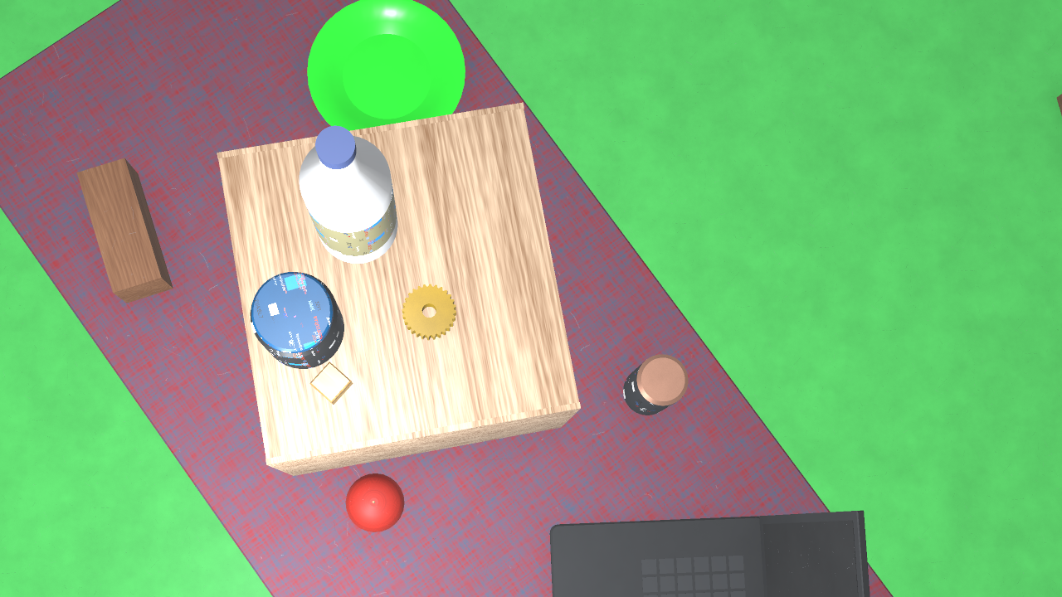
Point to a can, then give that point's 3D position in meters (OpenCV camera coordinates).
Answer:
(655, 385), at (0.127, 0.089, 1.592)

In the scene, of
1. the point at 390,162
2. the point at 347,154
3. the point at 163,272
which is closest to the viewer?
the point at 347,154

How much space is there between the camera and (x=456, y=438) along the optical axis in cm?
156.4

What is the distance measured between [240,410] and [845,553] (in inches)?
25.99

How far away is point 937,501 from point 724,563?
0.87 meters

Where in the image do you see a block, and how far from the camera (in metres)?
(331,383), 1.425 metres

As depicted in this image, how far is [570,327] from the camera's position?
1732 millimetres

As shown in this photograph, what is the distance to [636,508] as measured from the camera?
67.15 inches

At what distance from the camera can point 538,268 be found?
1479 mm

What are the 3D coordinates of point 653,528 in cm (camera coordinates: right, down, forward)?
(13.3, 25.0, 169.1)

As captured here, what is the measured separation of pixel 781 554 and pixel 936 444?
0.90 m

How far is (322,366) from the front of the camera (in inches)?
57.25

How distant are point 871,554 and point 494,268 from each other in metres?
1.19

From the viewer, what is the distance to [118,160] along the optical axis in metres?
1.66

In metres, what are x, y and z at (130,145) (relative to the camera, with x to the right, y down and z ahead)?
(-0.446, -0.170, 1.737)

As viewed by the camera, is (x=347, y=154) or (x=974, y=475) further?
(x=974, y=475)

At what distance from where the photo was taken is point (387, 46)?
1.77 metres

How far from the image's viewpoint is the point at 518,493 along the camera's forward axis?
5.582 feet

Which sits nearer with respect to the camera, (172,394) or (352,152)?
(352,152)
